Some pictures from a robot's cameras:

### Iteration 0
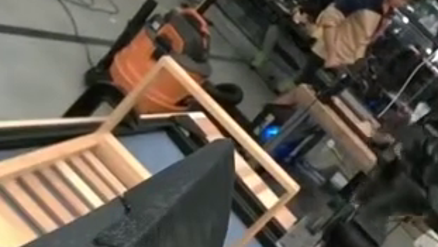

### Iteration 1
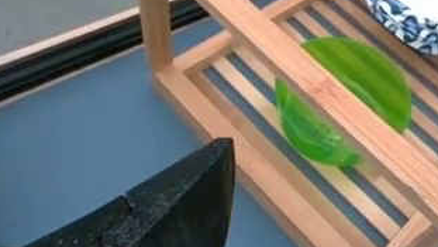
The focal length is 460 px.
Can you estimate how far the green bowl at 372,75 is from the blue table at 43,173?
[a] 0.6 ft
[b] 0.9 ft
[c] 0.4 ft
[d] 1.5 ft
[b] 0.9 ft
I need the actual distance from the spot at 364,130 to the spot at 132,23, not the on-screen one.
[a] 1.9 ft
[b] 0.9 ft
[b] 0.9 ft
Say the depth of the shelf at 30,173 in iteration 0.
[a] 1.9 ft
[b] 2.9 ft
[a] 1.9 ft
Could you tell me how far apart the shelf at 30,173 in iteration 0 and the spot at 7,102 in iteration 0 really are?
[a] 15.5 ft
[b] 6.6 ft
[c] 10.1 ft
[b] 6.6 ft
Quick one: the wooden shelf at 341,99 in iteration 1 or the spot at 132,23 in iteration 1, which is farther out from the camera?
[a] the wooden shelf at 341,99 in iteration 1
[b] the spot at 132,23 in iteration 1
[b] the spot at 132,23 in iteration 1
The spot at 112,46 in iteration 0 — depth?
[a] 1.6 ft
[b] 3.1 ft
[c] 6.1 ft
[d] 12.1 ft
[d] 12.1 ft
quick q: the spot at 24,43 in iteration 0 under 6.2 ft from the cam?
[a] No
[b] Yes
[a] No
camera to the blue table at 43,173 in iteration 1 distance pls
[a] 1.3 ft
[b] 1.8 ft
[a] 1.3 ft
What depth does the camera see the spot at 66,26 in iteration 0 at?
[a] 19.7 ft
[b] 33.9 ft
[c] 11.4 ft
[c] 11.4 ft
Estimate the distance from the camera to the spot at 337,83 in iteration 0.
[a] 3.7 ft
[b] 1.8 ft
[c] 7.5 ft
[c] 7.5 ft
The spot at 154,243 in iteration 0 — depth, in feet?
0.2 ft.
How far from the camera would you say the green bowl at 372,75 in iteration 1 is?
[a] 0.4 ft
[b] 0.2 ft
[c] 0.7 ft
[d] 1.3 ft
[d] 1.3 ft
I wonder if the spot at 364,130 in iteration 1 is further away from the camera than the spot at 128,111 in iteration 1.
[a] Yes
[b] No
[b] No
